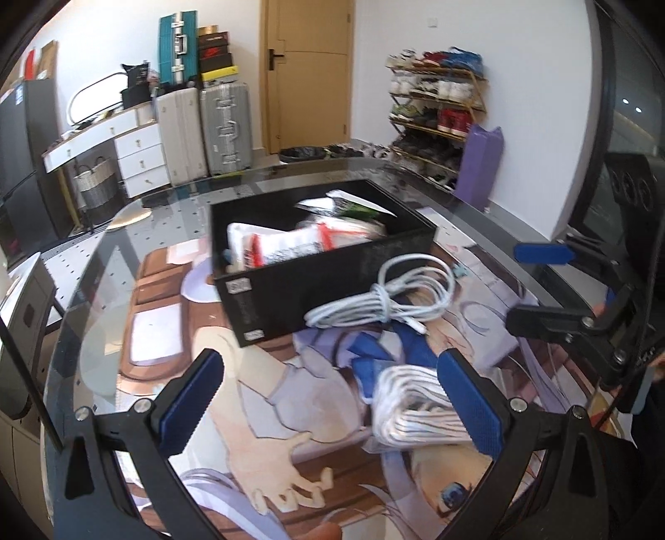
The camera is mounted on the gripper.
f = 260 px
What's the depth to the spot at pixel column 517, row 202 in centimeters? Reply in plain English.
About 122 cm from the camera.

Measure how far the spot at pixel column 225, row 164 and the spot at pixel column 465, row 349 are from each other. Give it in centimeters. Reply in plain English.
Close to 188 cm.

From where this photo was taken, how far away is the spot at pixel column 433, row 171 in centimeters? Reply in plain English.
161 cm, roughly.

